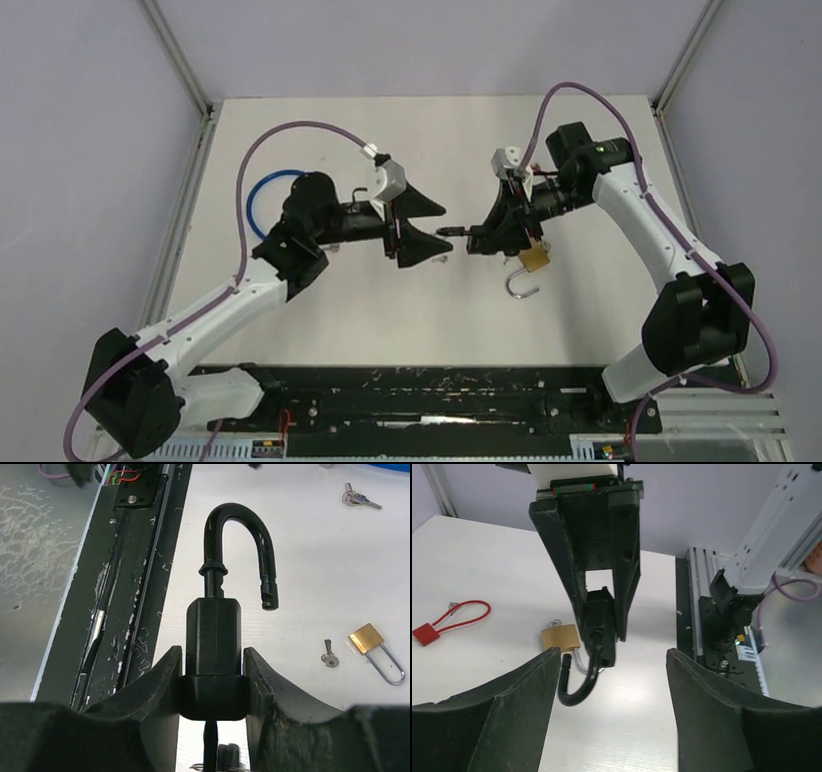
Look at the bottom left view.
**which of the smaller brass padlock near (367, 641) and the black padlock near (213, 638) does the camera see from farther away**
smaller brass padlock

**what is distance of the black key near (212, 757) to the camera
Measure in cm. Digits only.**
11.6

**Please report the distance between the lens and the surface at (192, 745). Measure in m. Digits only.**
0.347

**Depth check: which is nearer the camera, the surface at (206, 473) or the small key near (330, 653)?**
small key near (330, 653)

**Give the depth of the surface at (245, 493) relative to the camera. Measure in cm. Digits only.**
45.5

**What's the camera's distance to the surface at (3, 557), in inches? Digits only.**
20.9

